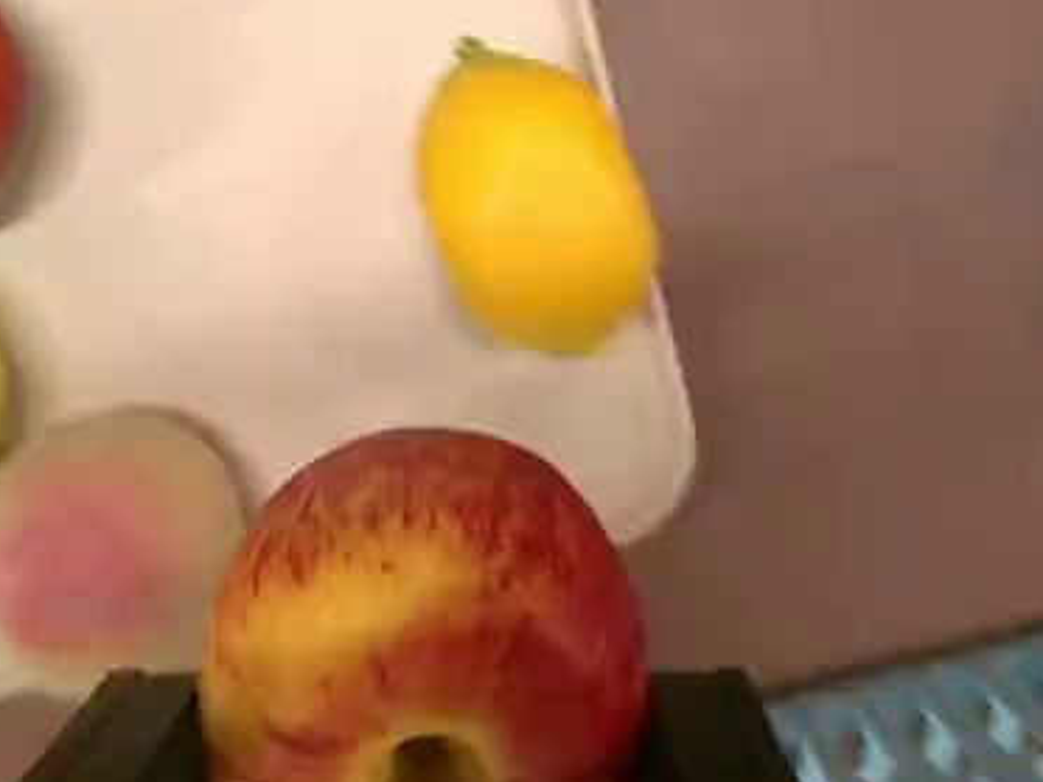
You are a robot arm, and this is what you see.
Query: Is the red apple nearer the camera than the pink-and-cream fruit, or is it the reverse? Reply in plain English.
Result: Pretty sure it's the red apple.
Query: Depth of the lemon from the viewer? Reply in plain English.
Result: 279 mm or so.
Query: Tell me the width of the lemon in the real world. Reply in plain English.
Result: Around 57 mm across.
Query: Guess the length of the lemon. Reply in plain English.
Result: My estimate is 95 mm.
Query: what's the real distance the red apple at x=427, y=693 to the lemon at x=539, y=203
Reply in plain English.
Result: It's about 177 mm.
